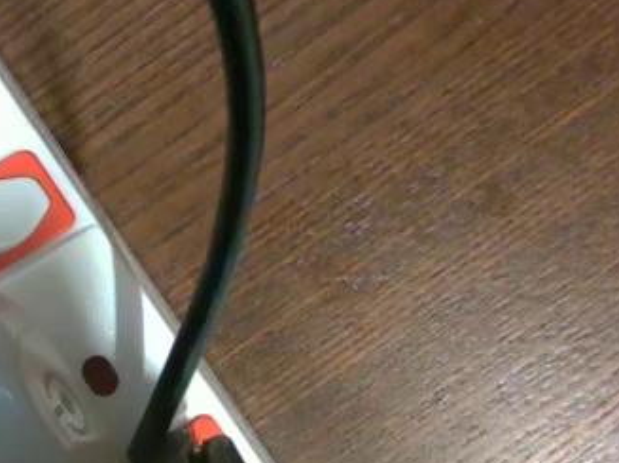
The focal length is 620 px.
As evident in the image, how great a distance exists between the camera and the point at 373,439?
128mm

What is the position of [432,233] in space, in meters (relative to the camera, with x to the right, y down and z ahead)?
(0.024, 0.000, 0.130)

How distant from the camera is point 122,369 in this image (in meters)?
0.099

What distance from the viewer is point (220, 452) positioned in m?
0.082

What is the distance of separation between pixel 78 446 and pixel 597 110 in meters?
0.118

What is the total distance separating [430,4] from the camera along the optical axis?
0.131 m

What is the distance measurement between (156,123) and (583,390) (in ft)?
0.335

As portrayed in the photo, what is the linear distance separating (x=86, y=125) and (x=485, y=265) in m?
0.086

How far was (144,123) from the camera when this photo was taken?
12.1 centimetres

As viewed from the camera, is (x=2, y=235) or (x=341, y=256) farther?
(x=341, y=256)

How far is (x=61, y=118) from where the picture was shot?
118 millimetres

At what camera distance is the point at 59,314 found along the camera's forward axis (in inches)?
3.77

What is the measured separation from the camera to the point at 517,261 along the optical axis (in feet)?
0.436

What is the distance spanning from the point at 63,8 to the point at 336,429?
0.102 metres

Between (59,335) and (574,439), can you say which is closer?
(59,335)

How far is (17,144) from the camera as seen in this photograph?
0.098 m

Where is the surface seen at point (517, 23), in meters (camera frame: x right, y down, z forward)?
(0.041, -0.042, 0.133)

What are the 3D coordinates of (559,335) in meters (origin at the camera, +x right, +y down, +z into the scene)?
(0.049, 0.021, 0.134)

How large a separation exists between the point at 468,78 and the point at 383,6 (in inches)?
0.89

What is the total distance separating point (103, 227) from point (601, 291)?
0.100 m
